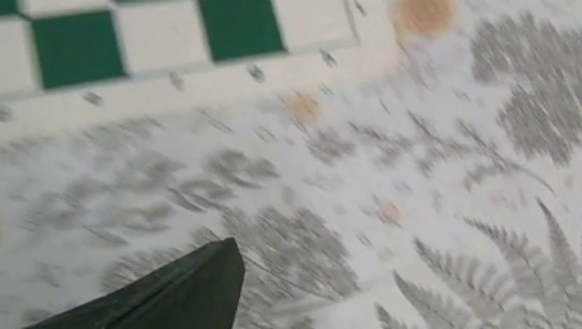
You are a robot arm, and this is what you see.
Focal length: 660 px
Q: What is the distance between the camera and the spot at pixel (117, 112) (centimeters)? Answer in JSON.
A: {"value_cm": 31.7}
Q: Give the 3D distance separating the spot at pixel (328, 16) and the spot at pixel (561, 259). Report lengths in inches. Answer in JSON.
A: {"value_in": 6.9}
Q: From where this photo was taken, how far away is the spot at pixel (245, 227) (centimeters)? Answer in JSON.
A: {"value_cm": 30.9}
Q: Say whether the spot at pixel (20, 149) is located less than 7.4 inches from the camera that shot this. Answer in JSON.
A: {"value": false}
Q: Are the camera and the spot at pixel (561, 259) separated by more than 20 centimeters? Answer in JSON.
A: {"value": true}
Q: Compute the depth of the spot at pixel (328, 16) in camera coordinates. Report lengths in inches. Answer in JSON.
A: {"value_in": 13.5}
